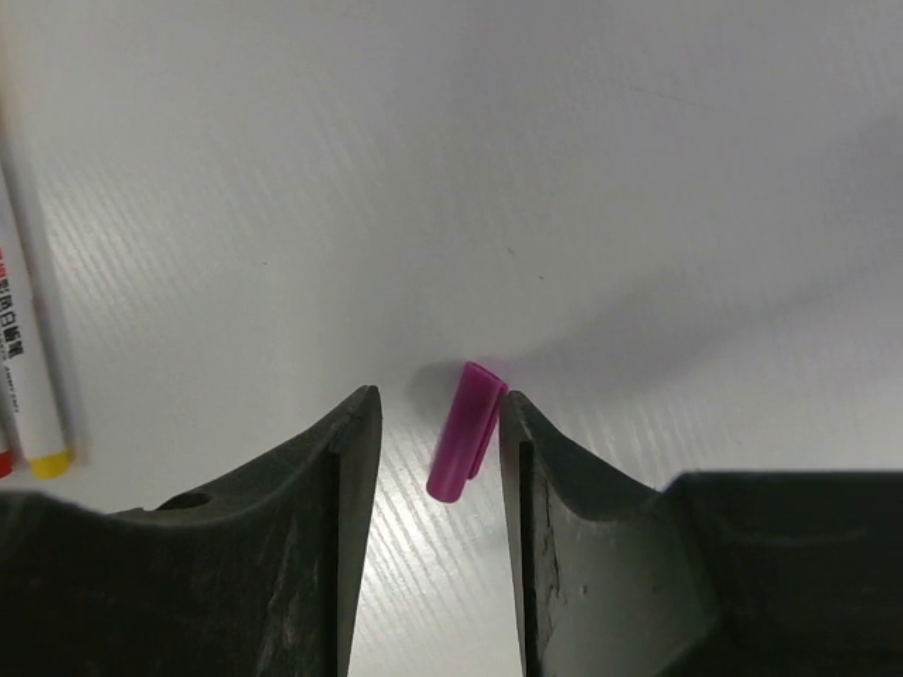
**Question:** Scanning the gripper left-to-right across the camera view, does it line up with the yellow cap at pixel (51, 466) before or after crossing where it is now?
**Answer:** before

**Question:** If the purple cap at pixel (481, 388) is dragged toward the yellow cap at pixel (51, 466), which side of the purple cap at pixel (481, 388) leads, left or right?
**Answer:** left

